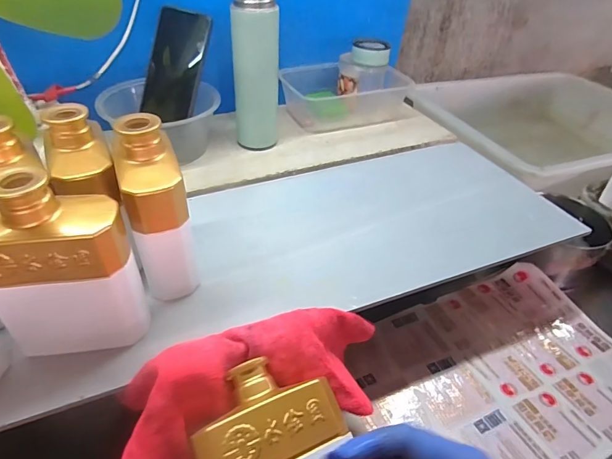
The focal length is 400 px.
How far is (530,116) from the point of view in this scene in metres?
1.01

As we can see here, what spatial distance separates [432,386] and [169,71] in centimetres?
52.9

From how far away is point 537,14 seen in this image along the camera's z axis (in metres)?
0.90

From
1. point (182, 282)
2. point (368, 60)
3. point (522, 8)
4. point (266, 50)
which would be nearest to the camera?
point (182, 282)

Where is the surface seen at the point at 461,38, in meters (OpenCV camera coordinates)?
(0.326, -0.401, 0.866)

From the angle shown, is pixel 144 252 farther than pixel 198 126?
No

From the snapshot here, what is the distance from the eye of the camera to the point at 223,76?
64.8 cm

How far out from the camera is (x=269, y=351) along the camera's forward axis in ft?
1.12

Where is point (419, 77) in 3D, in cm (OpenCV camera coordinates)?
(24.2, -32.5, 87.6)

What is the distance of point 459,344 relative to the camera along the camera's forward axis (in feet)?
1.71

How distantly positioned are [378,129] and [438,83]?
0.930 feet

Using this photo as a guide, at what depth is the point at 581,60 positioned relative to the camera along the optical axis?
105.2 centimetres

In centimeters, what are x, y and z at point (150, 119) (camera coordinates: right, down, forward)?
(-13.4, -9.4, 34.3)

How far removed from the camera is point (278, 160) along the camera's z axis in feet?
1.94

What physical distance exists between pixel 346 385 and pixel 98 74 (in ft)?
1.70

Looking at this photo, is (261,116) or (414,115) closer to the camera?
(261,116)

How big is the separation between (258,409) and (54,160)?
270 millimetres

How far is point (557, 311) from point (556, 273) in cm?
6.5

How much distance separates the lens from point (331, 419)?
304mm

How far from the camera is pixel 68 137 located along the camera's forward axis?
0.35m

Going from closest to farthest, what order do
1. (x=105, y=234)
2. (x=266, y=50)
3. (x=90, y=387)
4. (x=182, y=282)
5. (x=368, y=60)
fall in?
1. (x=105, y=234)
2. (x=90, y=387)
3. (x=182, y=282)
4. (x=266, y=50)
5. (x=368, y=60)

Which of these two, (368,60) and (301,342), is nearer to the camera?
(301,342)

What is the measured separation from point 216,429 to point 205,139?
428 millimetres
